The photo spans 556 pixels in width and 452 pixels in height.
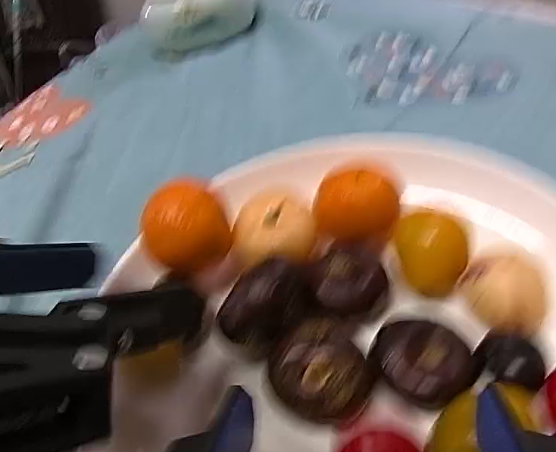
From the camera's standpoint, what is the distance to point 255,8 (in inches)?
21.41

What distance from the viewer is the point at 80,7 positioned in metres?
1.417

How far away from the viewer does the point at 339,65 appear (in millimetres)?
409

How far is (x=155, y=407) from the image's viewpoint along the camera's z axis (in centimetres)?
19.2

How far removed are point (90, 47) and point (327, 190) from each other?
1.372 metres

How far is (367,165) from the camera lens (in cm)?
23.4

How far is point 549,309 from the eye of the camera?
172mm

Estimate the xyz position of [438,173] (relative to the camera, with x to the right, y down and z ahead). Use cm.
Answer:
(8.6, -2.9, 24.0)

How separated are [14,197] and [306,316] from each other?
303 millimetres

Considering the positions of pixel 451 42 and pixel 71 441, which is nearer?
pixel 71 441

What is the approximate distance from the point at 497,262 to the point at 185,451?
0.495 feet

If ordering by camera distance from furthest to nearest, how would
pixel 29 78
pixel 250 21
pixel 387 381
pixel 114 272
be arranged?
pixel 29 78, pixel 250 21, pixel 114 272, pixel 387 381

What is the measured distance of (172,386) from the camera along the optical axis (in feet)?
0.655

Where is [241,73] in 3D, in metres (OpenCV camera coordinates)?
(-0.039, -0.147, 0.433)

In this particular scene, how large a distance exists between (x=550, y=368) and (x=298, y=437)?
0.112 metres

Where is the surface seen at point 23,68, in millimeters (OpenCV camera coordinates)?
(-1004, -617, 1534)

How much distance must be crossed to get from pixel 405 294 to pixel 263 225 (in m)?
0.075

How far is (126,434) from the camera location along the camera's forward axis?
17.7 cm

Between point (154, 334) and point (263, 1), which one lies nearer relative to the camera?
point (154, 334)

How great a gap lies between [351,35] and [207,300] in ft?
1.149

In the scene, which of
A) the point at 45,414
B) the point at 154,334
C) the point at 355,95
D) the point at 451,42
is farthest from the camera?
the point at 451,42

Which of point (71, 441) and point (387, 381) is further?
point (387, 381)

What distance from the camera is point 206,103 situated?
1.312 feet
